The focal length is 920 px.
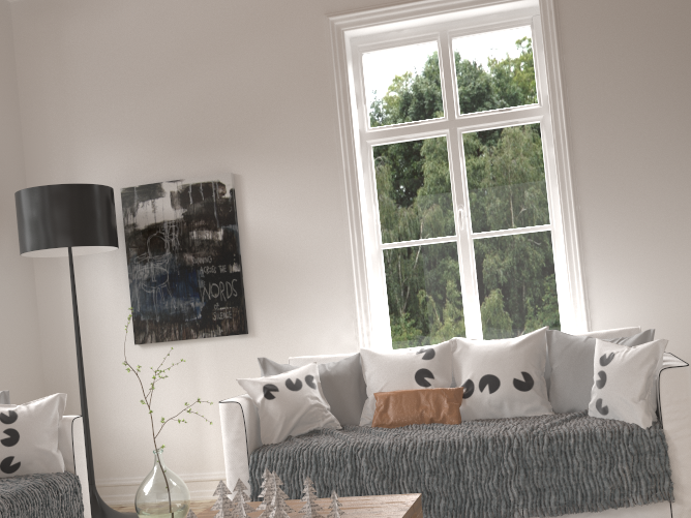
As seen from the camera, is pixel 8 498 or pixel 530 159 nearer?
pixel 8 498

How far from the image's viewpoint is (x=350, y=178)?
16.5 ft

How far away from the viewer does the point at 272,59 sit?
5164 millimetres

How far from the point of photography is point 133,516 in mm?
4809

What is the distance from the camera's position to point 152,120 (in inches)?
210

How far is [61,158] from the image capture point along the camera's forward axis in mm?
5465

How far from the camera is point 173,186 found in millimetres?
5242

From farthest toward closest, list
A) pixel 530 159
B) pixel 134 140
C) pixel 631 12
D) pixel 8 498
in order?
1. pixel 134 140
2. pixel 530 159
3. pixel 631 12
4. pixel 8 498

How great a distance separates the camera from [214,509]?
8.97 feet

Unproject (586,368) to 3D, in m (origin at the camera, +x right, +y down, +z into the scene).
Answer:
(1.04, 0.47, 3.93)

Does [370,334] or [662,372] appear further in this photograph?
[370,334]

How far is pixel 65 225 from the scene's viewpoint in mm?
4637

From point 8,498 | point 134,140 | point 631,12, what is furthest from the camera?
point 134,140

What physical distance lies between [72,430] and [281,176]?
1.91 meters

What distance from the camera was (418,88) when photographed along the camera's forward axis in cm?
516

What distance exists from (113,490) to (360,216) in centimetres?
214

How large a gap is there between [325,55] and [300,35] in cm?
18

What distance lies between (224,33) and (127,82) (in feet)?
2.12

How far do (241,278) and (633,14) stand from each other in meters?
2.49

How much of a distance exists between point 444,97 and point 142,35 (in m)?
1.78

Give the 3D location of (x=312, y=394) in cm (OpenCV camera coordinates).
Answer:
(-15, 61, 412)

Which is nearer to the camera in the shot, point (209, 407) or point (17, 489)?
point (17, 489)

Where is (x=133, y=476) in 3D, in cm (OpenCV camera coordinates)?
(-122, 126, 527)
